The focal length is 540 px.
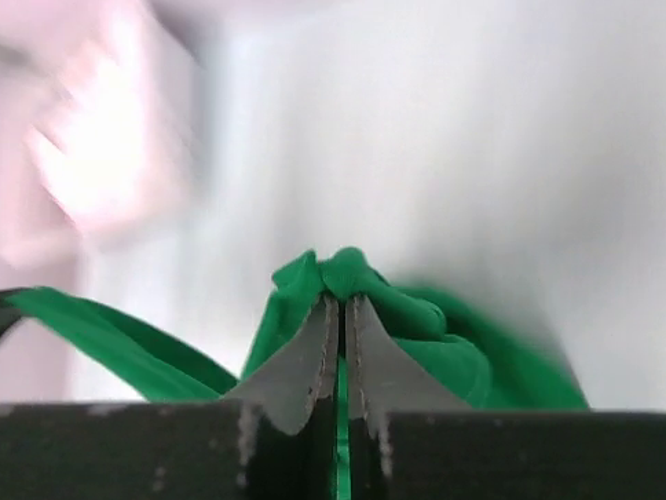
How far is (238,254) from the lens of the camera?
1.873ft

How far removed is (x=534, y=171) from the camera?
0.393 m

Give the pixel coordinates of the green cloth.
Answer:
[354,280]

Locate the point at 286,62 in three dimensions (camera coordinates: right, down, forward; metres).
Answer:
(-0.050, -0.199, 0.571)

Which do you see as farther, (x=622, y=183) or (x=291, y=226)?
(x=291, y=226)

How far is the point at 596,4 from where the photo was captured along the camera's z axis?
1.259 ft

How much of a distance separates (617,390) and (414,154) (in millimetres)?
243

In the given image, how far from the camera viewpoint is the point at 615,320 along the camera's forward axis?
13.55 inches

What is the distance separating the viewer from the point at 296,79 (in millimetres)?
560

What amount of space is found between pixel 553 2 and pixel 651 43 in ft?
0.273

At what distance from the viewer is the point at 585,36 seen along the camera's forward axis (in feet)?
1.267

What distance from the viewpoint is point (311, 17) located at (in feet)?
1.645

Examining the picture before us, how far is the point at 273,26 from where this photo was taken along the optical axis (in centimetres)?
52.7

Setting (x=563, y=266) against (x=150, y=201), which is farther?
(x=150, y=201)

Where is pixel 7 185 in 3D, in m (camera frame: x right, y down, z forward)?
(-0.487, -0.096, 0.795)

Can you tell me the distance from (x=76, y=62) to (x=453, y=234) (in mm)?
498

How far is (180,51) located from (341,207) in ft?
0.839
